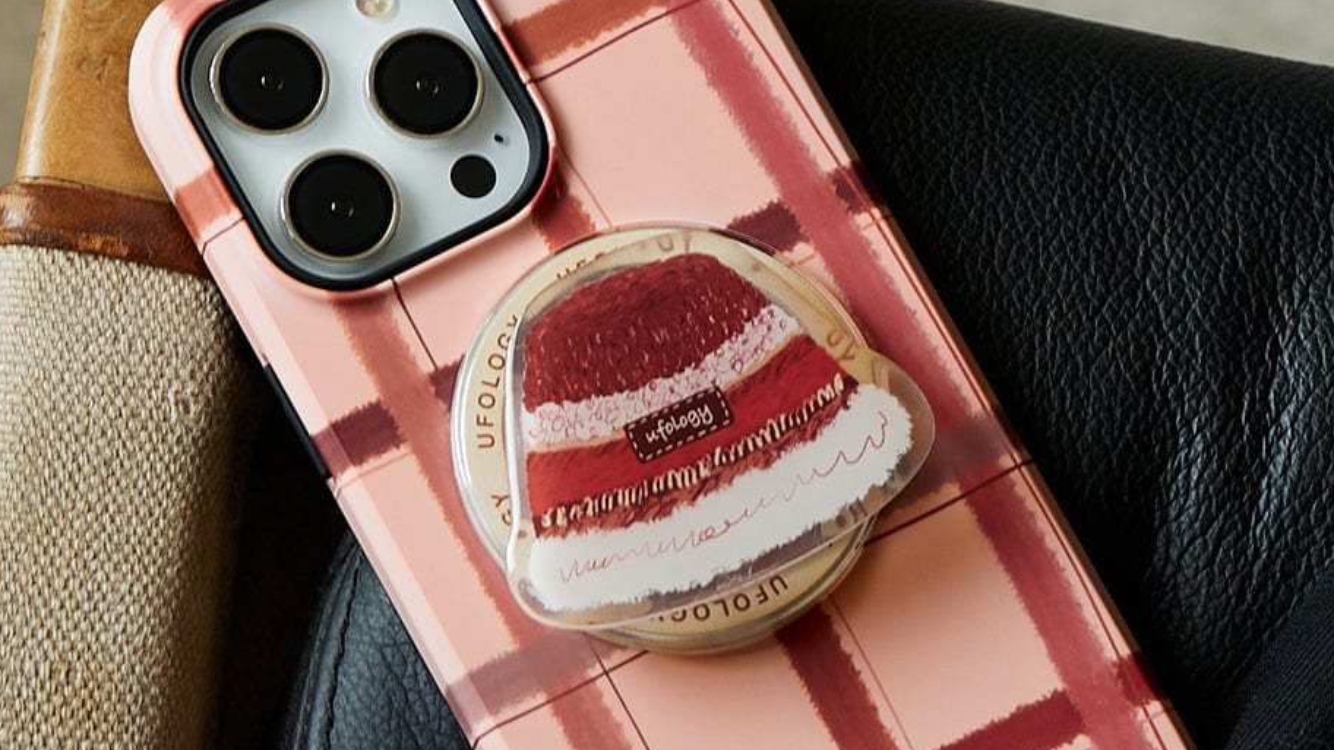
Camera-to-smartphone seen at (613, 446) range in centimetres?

about 38.8 centimetres

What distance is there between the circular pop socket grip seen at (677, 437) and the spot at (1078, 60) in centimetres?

about 7.6 centimetres

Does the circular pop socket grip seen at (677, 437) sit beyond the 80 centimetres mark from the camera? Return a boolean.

false

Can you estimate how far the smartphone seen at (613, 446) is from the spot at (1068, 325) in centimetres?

about 6.3 centimetres

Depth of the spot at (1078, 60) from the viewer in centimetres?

about 41.2 centimetres

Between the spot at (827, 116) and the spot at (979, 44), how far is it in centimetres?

about 2.5 centimetres

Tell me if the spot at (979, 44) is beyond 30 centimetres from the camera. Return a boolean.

true

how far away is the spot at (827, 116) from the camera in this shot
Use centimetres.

about 40.3 centimetres

